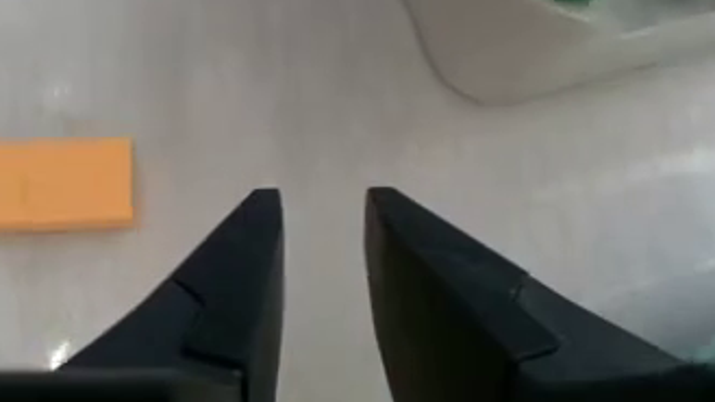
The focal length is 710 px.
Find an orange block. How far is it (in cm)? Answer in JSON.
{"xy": [46, 183], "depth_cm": 23.1}
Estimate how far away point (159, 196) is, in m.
0.24
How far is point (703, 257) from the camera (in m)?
0.26
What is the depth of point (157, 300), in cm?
7.1
